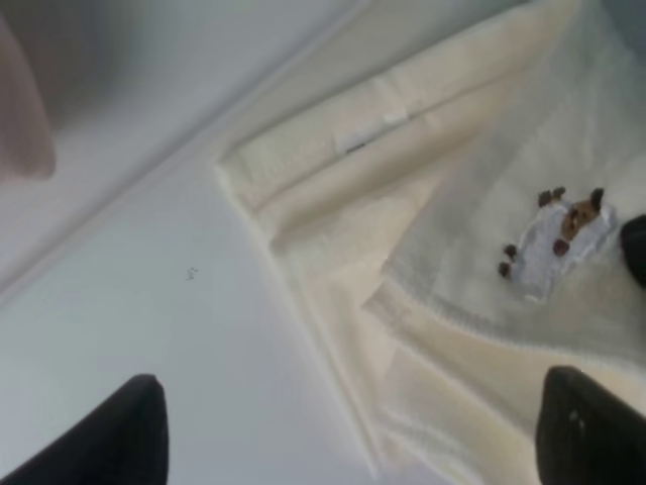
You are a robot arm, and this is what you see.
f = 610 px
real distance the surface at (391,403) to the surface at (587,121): 12.8cm
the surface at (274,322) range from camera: 23.1cm
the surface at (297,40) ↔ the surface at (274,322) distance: 10.3cm
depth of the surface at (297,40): 21.8cm
